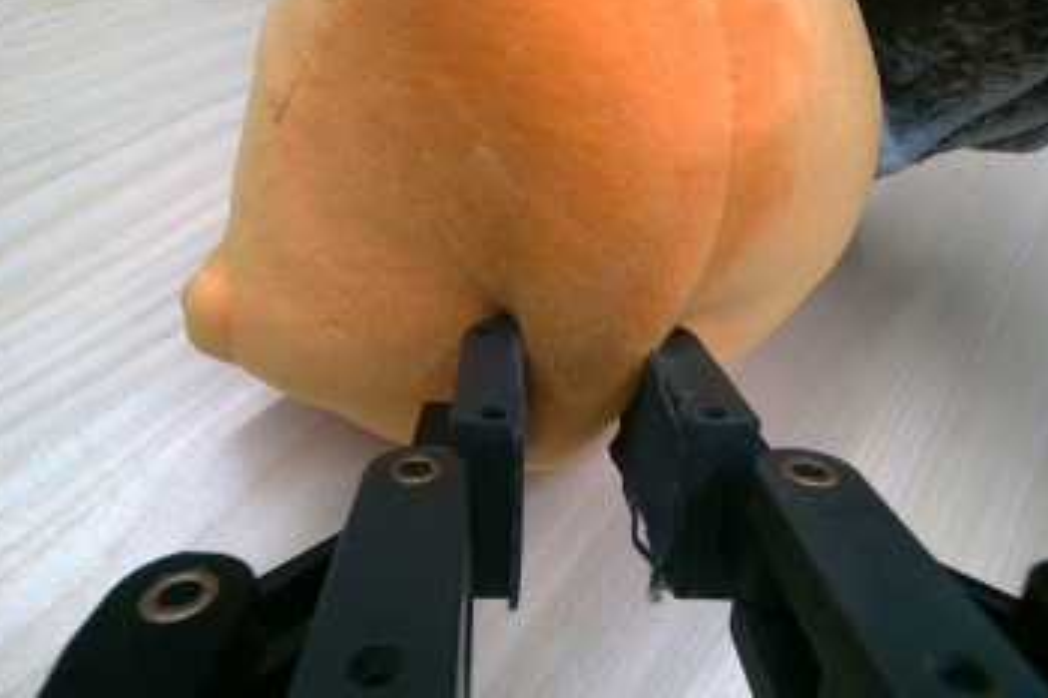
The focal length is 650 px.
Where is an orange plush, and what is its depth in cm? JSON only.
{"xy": [564, 151], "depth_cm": 9.5}
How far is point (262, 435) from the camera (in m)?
0.150
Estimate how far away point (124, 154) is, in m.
0.192
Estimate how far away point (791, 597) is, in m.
0.060
